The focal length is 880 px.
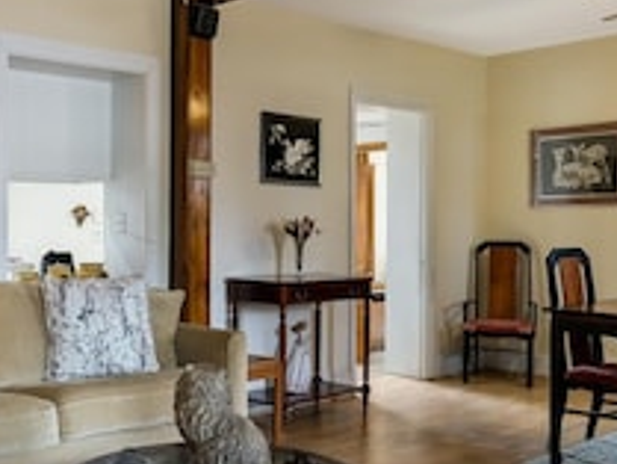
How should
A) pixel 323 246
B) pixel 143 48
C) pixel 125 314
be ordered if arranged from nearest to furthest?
pixel 125 314 → pixel 143 48 → pixel 323 246

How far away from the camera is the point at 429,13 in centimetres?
590

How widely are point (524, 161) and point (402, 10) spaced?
193 cm

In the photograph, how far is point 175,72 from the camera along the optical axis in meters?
4.98

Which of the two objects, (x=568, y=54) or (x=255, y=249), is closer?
(x=255, y=249)

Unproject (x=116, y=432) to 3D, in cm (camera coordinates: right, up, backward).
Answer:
(-75, -78, -334)

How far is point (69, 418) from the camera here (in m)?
3.17

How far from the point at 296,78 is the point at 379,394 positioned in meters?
2.21

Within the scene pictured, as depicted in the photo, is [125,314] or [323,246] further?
[323,246]

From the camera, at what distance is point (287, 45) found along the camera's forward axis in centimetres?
573

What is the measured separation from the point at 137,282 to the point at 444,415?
7.88ft

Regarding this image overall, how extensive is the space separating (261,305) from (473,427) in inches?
55.4

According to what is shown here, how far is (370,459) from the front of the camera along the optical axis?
440 cm

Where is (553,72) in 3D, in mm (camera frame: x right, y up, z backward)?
(1786, 1190, -6970)

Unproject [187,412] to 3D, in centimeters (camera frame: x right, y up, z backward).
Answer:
(-34, -50, -238)

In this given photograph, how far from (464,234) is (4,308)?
4.37 meters

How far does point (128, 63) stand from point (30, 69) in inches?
21.2

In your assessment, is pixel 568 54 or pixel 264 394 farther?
pixel 568 54

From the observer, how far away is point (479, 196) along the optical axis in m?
7.32

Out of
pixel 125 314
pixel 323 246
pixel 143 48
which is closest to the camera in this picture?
pixel 125 314

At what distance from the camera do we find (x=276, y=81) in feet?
18.6

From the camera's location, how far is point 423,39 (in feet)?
22.0

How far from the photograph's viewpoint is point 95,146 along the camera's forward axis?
5.07m
